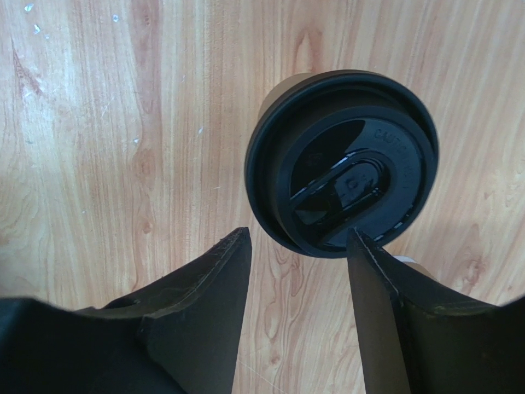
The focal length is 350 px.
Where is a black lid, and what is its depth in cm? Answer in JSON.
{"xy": [342, 154], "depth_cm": 14.1}
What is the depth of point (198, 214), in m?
0.25
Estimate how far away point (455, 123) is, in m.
0.26
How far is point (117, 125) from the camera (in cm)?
21.4
